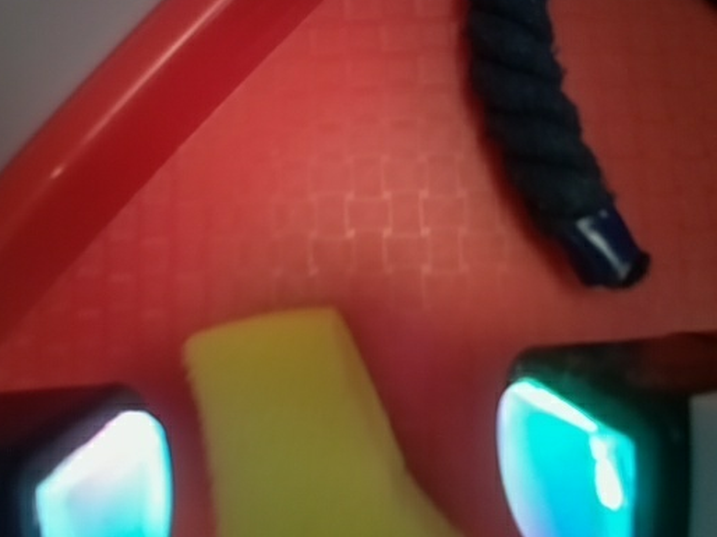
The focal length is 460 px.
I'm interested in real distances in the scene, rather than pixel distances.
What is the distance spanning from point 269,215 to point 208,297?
2.2 cm

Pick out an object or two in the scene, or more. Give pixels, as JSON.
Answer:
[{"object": "sponge", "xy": [313, 458]}]

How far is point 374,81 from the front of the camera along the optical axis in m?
0.10

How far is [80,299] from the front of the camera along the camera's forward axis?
0.10 metres

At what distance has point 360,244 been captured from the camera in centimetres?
10.1

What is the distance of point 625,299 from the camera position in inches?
3.99

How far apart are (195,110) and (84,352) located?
0.06 metres

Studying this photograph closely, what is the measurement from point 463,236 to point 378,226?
0.061ft

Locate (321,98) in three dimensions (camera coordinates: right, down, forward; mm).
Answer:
(-8, -38, 102)

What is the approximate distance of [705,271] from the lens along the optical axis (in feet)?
0.34

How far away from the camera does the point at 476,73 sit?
0.10 m

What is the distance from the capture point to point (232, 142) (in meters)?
0.10

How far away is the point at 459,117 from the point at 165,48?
0.06m

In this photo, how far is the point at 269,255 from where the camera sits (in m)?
0.10

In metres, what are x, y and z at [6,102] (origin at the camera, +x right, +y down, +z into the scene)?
(-0.080, -0.038, 0.095)
